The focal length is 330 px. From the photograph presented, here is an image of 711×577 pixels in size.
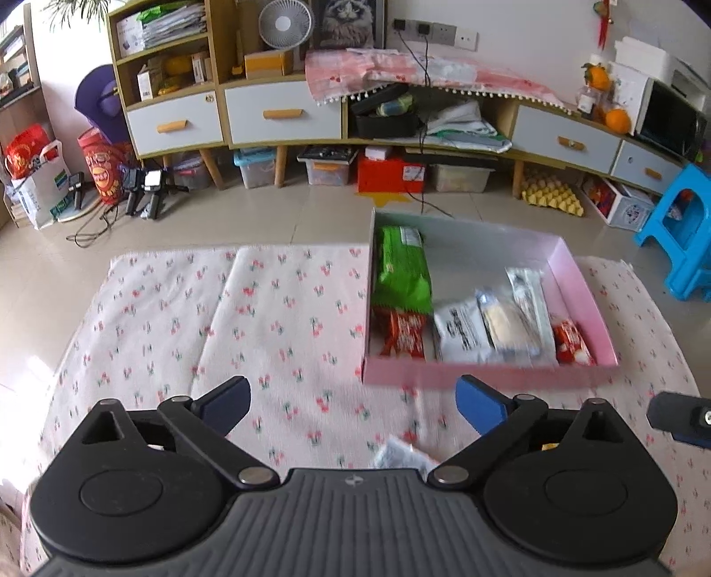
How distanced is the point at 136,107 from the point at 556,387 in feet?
4.241

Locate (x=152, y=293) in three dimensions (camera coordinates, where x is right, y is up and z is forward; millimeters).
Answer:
(-237, 10, 341)

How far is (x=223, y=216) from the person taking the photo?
1008 millimetres

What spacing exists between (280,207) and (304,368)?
0.851 m

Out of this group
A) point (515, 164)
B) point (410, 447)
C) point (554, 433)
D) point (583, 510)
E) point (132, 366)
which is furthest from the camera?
point (515, 164)

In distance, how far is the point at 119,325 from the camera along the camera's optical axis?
30.7cm

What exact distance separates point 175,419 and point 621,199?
4.873 feet

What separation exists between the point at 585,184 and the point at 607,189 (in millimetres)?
172

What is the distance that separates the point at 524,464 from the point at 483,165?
1.133 meters

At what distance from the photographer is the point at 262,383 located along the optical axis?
27.3 centimetres

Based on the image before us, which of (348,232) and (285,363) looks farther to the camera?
(348,232)

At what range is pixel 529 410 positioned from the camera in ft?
0.274

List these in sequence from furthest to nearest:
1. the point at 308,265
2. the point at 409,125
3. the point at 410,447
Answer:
the point at 409,125 > the point at 308,265 > the point at 410,447

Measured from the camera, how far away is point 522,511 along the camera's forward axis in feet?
0.146

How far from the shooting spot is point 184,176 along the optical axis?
41.64 inches

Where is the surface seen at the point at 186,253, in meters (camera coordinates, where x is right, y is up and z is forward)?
(-0.213, 0.062, 0.384)

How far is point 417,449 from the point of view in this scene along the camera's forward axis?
0.235 meters

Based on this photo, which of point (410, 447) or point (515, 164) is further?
point (515, 164)

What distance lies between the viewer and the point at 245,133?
0.921 metres

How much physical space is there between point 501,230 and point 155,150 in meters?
1.136

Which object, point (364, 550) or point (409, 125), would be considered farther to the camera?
point (409, 125)

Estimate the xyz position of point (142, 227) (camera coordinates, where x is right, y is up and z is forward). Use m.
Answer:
(-0.737, 0.260, 0.973)

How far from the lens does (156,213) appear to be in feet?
3.270
